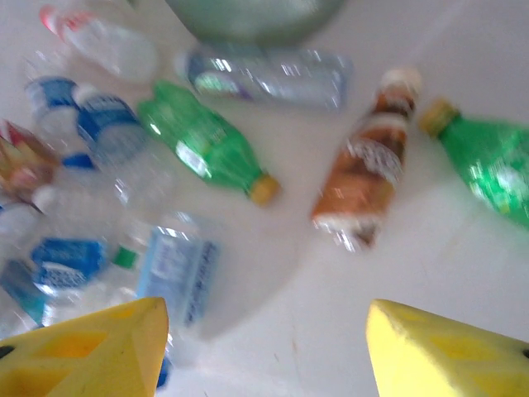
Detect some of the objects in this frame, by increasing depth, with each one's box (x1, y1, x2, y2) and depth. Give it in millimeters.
green plastic bottle: [419, 98, 529, 228]; 231 mm
brown plastic bottle: [312, 69, 422, 251]; 246 mm
clear plastic bottle: [136, 213, 223, 364]; 279 mm
green plastic bottle: [138, 80, 280, 206]; 292 mm
clear plastic bottle: [174, 45, 352, 110]; 294 mm
green bowl: [165, 0, 346, 45]; 303 mm
clear plastic bottle: [26, 170, 123, 326]; 317 mm
white plastic bottle: [74, 84, 174, 212]; 326 mm
white plastic bottle: [40, 5, 159, 84]; 341 mm
brown plastic wrapper: [0, 120, 60, 203]; 360 mm
white plastic bottle: [24, 51, 93, 167]; 363 mm

